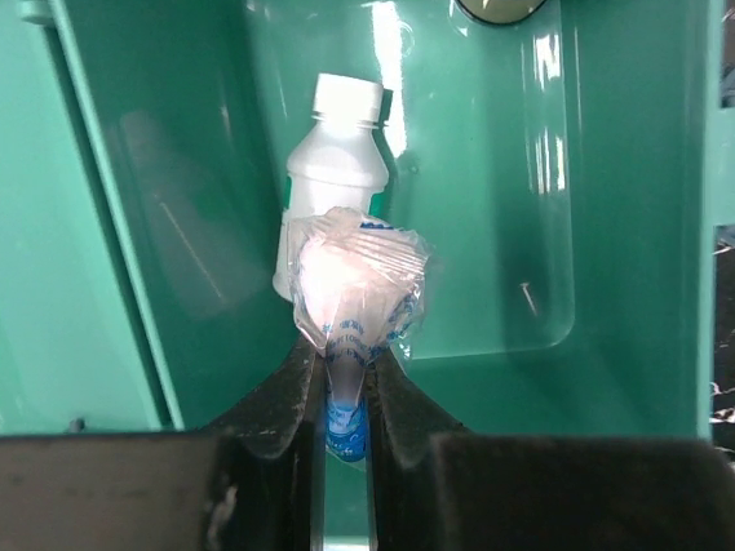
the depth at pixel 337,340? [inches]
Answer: 4.7
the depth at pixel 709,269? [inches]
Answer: 4.9
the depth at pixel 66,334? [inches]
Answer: 8.3
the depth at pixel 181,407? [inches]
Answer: 6.4
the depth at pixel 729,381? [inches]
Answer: 10.2
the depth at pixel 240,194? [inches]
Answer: 8.7
